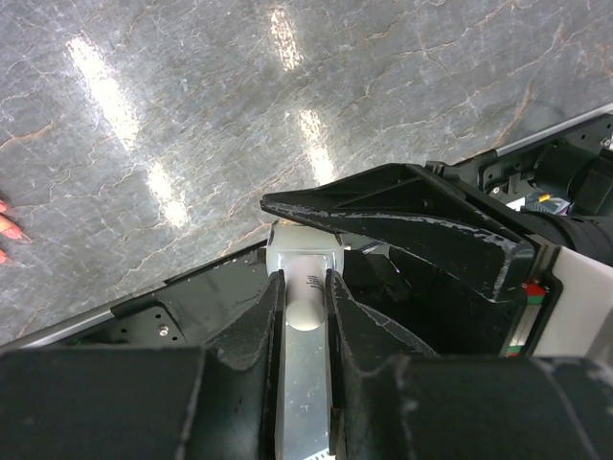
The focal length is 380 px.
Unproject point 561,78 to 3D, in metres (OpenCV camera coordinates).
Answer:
(0.294, -0.181, 0.437)

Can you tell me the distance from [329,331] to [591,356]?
0.09 metres

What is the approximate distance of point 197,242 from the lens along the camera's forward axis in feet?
1.31

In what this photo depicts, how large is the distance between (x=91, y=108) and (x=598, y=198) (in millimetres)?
487

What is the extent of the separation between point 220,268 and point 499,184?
0.36 m

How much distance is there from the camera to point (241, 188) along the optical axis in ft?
1.25

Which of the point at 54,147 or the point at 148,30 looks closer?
the point at 148,30

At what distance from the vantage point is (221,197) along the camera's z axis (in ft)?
1.25

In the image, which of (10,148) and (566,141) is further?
(566,141)

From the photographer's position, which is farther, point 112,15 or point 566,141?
point 566,141

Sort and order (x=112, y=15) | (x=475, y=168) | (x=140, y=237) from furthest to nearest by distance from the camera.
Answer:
1. (x=475, y=168)
2. (x=140, y=237)
3. (x=112, y=15)

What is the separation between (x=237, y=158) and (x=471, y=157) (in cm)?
28.3

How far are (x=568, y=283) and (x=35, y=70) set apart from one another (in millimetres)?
364

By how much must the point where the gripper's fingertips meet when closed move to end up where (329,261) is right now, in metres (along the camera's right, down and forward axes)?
(0.010, -0.006, 0.016)

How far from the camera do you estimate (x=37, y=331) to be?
0.39m

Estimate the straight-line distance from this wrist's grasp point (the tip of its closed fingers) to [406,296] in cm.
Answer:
6.5

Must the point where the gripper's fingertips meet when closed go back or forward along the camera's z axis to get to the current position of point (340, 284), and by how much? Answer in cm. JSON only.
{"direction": "back", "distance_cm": 2.2}

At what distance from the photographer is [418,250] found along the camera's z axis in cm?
15.5

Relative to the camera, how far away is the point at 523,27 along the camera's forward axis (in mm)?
389

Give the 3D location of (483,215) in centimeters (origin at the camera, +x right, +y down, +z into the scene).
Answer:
(6.8, -0.6, 14.8)

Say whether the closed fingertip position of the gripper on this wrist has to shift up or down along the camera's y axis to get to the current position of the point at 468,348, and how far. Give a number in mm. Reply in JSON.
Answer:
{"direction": "down", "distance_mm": 31}

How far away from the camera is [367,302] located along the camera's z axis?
177mm

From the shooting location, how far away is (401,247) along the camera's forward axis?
161mm

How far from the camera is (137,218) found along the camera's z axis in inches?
14.35

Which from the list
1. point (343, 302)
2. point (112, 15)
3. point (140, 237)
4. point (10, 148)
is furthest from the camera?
point (140, 237)

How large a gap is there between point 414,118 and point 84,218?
0.35 m

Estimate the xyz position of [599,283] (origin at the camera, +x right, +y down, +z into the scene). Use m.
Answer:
(0.092, 0.017, 0.119)
